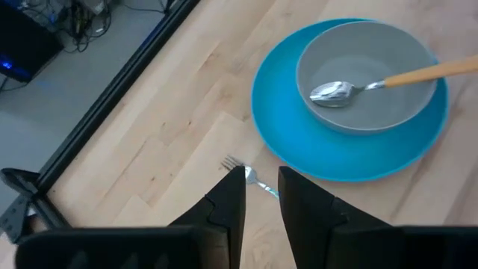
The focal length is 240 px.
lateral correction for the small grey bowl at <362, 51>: right
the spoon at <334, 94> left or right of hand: right
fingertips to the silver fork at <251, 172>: 0.245 m
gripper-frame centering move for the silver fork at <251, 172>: 0.004 m right, 0.114 m down
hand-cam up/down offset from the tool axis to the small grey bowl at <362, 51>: 0.052 m up
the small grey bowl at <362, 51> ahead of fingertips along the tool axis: 0.264 m
